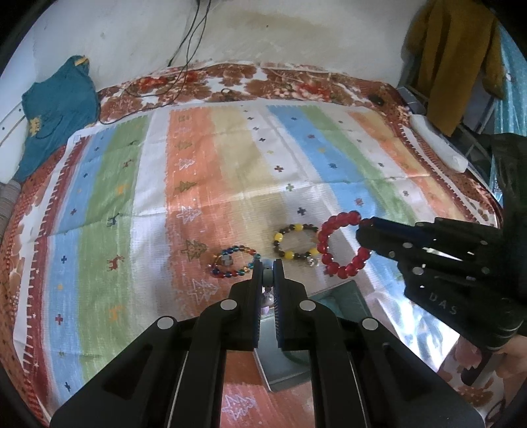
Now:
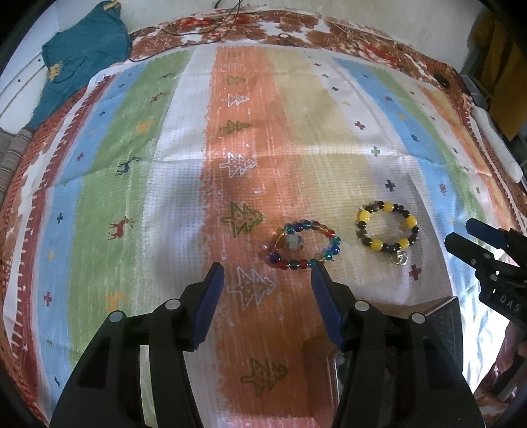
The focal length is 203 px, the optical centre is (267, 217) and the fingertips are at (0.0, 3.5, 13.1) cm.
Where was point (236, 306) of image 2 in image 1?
[194, 302]
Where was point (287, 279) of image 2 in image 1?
[225, 284]
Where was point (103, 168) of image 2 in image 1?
[96, 221]
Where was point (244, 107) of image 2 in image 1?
[191, 169]
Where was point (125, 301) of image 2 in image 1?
[123, 310]
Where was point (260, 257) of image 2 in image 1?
[206, 272]
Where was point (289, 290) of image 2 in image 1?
[227, 291]
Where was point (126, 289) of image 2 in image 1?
[123, 302]
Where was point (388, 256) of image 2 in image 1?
[302, 262]
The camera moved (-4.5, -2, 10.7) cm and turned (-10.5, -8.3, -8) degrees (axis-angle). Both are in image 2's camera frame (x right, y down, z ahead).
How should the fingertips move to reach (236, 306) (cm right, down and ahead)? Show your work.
Same point in image 1: (194, 302)
Lens distortion: too large to triangulate
Estimated depth ≈ 15.9 cm
Right of the camera ≈ -2.6 cm
Down from the camera ≈ 7.6 cm
Offset = (right, down, depth) − fingertips = (-2.6, 7.6, 15.9) − (0.0, 3.5, 13.1) = (-2.6, 4.1, 2.8) cm
Would the fingertips close on that exact spot? no
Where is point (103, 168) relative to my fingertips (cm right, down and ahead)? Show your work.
Same point in image 1: (96, 221)
Lens distortion: too large to triangulate
Estimated depth ≈ 20.4 cm
Right of the camera ≈ -22.4 cm
Down from the camera ≈ -6.7 cm
Offset = (right, down, depth) − fingertips = (-22.4, -6.7, 20.4) − (0.0, 3.5, 13.1) = (-22.4, -10.2, 7.3) cm
Would the fingertips close on that exact spot? no
